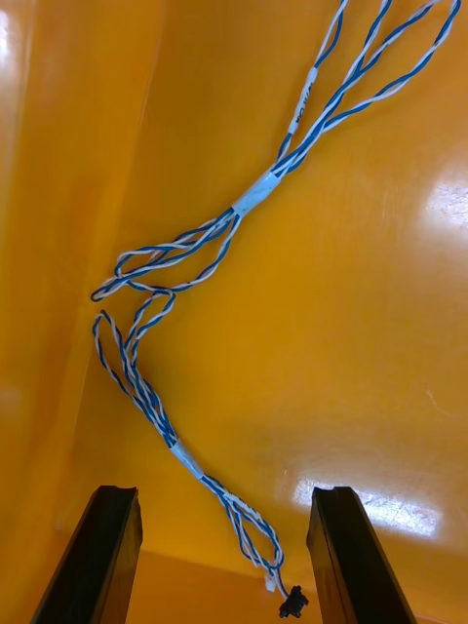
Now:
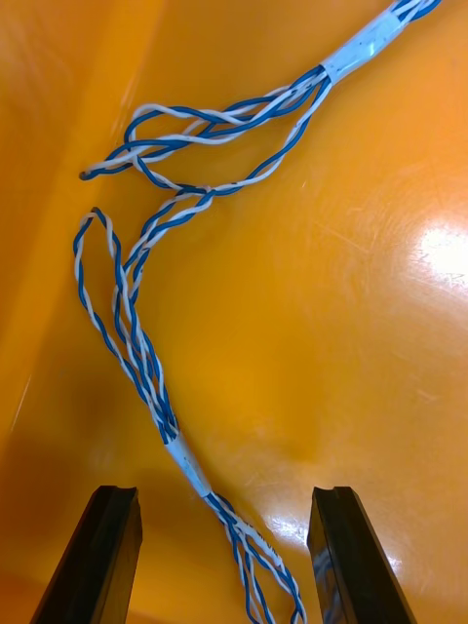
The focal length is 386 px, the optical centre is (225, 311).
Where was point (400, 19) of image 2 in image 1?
[277, 175]
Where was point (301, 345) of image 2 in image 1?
[250, 376]
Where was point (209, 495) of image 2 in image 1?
[202, 478]
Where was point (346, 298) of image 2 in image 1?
[275, 344]
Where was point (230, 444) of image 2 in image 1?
[213, 443]
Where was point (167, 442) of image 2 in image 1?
[170, 446]
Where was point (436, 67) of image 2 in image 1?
[311, 194]
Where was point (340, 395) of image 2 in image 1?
[282, 405]
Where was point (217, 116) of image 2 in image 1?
[169, 246]
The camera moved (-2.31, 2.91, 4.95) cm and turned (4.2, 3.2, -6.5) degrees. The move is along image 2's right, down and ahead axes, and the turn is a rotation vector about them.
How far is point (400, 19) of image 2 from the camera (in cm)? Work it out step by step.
Same point in image 1: (277, 175)
Lens distortion: too large to triangulate
Depth by eye ≈ 8.2 cm
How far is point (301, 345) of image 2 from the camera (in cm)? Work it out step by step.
Same point in image 1: (250, 376)
Lens distortion: small
Corrected for the turn = (250, 376) rotated by (-4.2, -3.2, 6.5) degrees = (219, 407)
Parallax in x = 219 − 301 = -82 px
Pixels from centre = 219 − 225 = -6 px
Depth = (focal length × move right − pixels from centre × move ahead) / parallax = (386 × (-2.31) − (-6) × 4.95) / (-82) = (-891.66 − (-29.7)) / (-82) = -861.96 / (-82) = 10.5 cm
